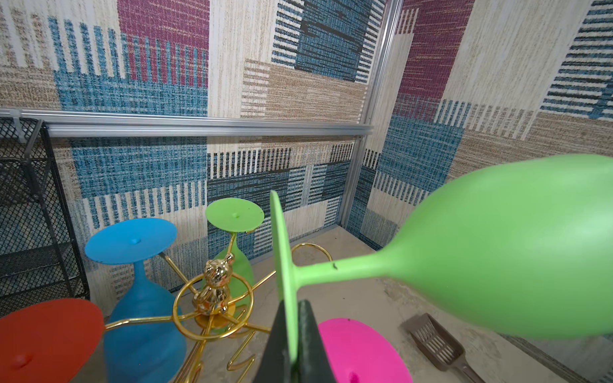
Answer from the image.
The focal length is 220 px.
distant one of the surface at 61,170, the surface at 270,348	surface at 61,170
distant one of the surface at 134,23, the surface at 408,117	surface at 408,117
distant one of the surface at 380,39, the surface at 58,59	surface at 380,39
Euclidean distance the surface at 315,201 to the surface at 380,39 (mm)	539
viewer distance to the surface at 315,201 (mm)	827
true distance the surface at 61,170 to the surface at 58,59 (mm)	156
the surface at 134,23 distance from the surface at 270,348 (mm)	457
